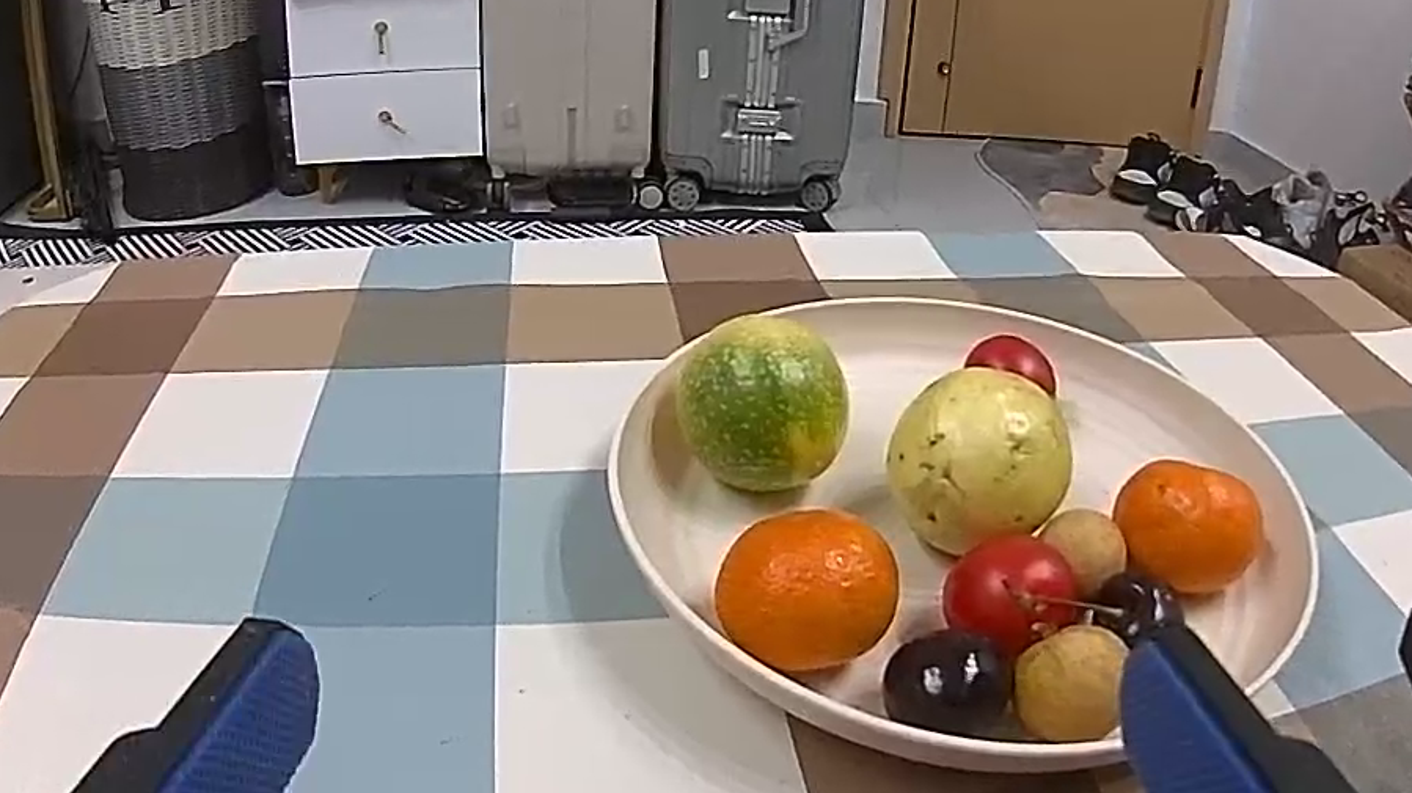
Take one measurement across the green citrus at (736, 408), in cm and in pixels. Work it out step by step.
Physical size ~ 4.6 cm
Endpoints: (675, 413), (849, 399)
Size in pixels = sqrt((849 - 675)**2 + (413 - 399)**2) = 175 px
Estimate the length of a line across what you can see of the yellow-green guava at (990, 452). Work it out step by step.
Physical size ~ 4.9 cm
Endpoints: (905, 517), (1057, 401)
Size in pixels = sqrt((1057 - 905)**2 + (517 - 401)**2) = 191 px
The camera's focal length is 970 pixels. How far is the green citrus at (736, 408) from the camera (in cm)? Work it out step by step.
Distance = focal length * physical size / size in pixels = 970 * 4.6 / 175 = 25.5 cm
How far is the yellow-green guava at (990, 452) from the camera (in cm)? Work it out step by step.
Distance = focal length * physical size / size in pixels = 970 * 4.9 / 191 = 24.9 cm
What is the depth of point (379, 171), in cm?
175.8
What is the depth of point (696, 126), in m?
1.62
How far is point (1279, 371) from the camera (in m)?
0.36
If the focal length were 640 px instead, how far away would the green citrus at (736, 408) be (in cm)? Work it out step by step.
Distance = focal length * physical size / size in pixels = 640 * 4.6 / 175 = 16.8 cm
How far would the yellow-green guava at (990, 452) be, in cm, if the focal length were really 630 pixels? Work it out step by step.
Distance = focal length * physical size / size in pixels = 630 * 4.9 / 191 = 16.2 cm
